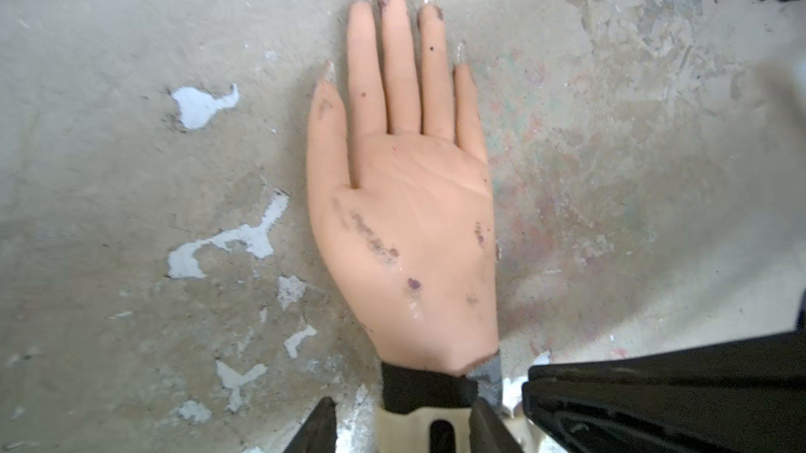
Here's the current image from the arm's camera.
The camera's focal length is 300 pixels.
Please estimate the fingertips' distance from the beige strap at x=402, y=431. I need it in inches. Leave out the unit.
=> 0.5
